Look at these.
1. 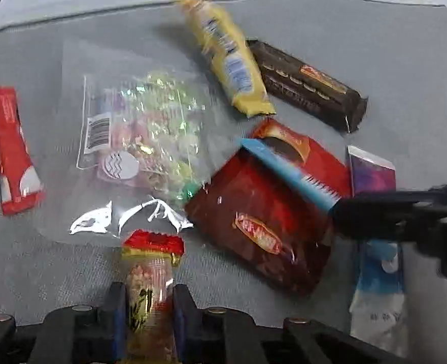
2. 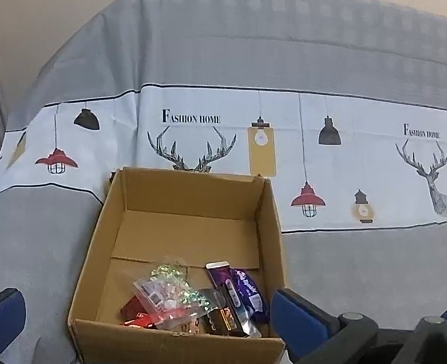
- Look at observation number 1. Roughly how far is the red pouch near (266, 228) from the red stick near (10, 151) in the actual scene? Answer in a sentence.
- A string stretched from the red pouch near (266, 228) to the red stick near (10, 151) would measure 145mm.
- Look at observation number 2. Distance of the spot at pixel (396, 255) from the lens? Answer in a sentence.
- The z-distance from the camera to the spot at pixel (396, 255) is 745mm.
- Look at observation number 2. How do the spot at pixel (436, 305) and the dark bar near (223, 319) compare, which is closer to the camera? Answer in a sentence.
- Of the spot at pixel (436, 305) and the dark bar near (223, 319), the camera is closer to the dark bar near (223, 319).
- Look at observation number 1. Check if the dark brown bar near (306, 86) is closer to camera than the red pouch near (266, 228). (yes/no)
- no
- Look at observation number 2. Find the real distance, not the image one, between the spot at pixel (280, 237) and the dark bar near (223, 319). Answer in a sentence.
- The real-world distance between the spot at pixel (280, 237) and the dark bar near (223, 319) is approximately 154mm.
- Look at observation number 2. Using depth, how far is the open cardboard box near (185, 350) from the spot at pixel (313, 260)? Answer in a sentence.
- The Euclidean distance from the open cardboard box near (185, 350) to the spot at pixel (313, 260) measures 364mm.
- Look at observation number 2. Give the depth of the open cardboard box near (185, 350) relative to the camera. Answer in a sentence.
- By my estimate, the open cardboard box near (185, 350) is 444mm from the camera.
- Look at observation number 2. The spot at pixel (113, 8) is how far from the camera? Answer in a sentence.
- The estimated depth of the spot at pixel (113, 8) from the camera is 827mm.
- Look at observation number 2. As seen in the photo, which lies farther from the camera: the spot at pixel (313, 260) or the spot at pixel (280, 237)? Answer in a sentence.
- Between the spot at pixel (313, 260) and the spot at pixel (280, 237), the more distant from the lens is the spot at pixel (313, 260).
